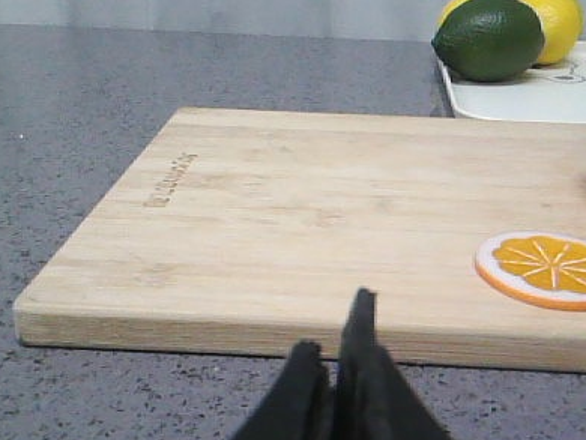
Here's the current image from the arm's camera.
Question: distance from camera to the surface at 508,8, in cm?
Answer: Looking through the camera, the surface at 508,8 is about 56.7 cm away.

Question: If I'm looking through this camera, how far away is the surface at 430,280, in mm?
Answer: From the lens, the surface at 430,280 is about 276 mm away.

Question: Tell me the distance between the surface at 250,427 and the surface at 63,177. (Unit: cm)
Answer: The segment joining the surface at 250,427 and the surface at 63,177 has a length of 34.6 cm.

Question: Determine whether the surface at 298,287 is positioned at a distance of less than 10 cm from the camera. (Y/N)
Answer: N.

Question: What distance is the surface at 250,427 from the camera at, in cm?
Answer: Measured from the camera, the surface at 250,427 is 9.3 cm away.

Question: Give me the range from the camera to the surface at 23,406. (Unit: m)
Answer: The range from the camera to the surface at 23,406 is 0.238 m.

